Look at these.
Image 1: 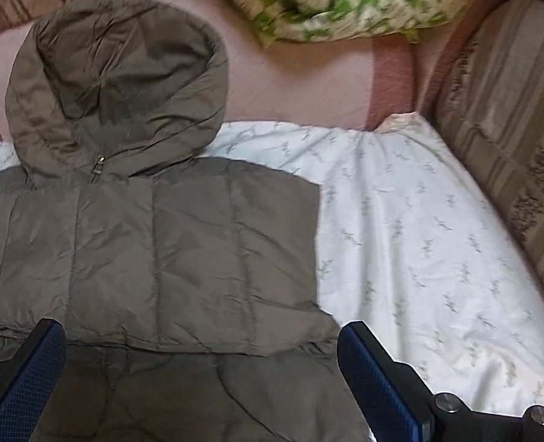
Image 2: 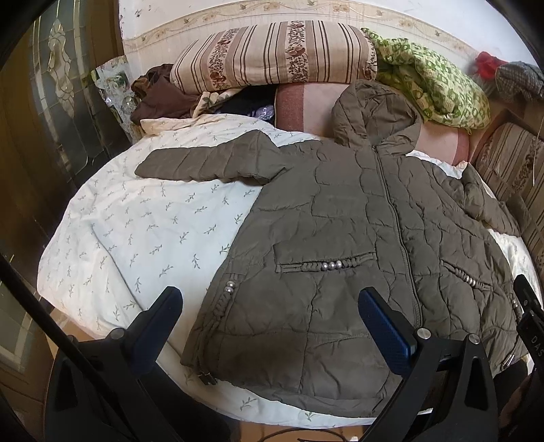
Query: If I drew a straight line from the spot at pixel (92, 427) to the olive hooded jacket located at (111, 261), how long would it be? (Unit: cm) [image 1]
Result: About 13.7 cm
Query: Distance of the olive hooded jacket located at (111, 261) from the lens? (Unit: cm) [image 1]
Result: About 28.2 cm
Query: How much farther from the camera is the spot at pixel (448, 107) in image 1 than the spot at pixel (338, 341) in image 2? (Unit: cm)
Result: 38.7 cm
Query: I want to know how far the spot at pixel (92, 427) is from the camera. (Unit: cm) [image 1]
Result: About 22.3 cm
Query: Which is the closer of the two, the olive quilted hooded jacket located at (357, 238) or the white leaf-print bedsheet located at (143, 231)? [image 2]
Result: The olive quilted hooded jacket
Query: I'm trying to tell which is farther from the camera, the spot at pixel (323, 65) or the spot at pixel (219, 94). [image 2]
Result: The spot at pixel (219, 94)
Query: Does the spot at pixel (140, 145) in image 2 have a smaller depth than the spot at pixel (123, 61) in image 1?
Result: No
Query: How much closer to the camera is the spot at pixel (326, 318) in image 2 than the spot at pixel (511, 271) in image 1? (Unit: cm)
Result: 20.9 cm
